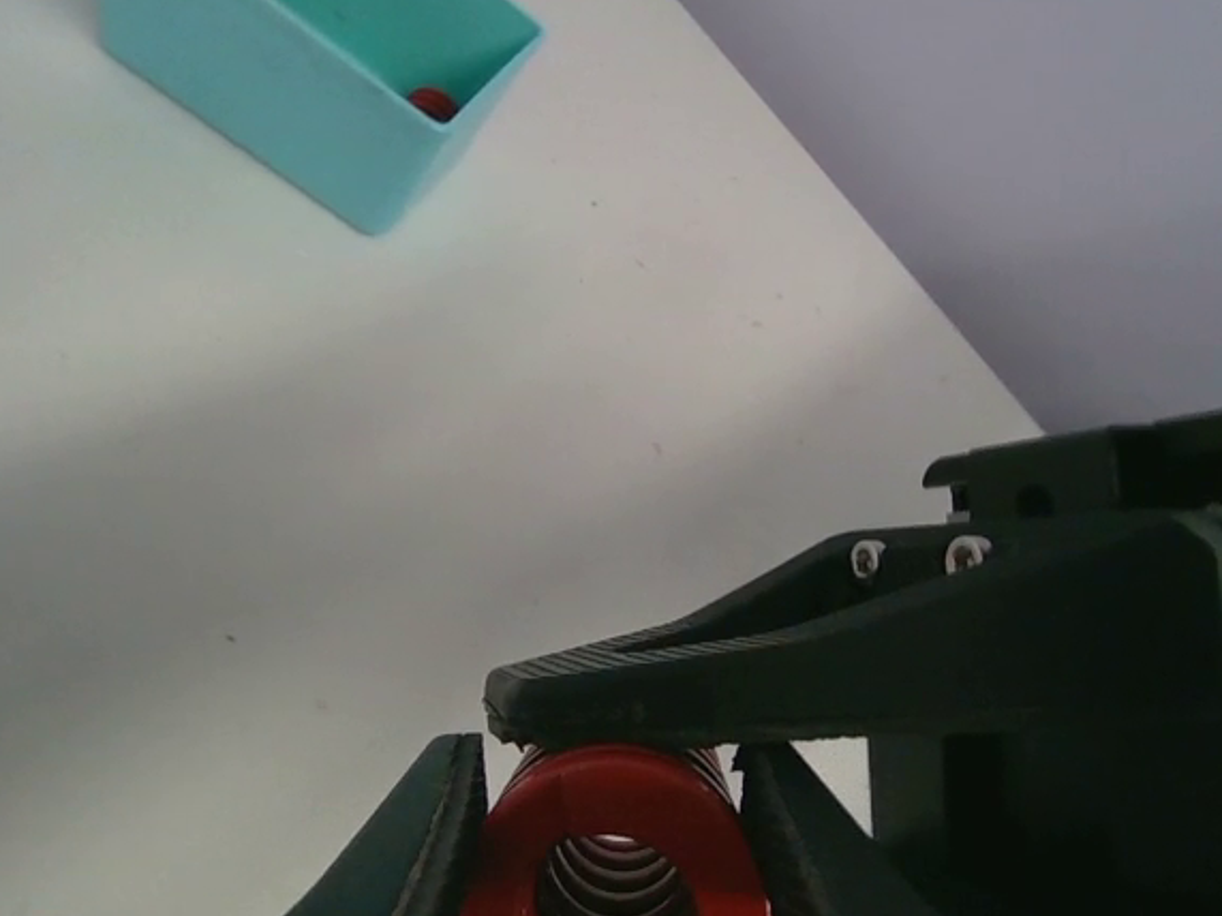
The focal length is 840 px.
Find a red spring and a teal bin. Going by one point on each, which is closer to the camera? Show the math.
Red spring: pixel (617, 887), depth ≈ 8.9 cm
Teal bin: pixel (302, 69), depth ≈ 30.2 cm
Comparison: 8.9 < 30.2
Closer: red spring
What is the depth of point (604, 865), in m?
0.091
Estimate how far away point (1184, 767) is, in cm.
8.8
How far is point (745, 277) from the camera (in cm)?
49.8
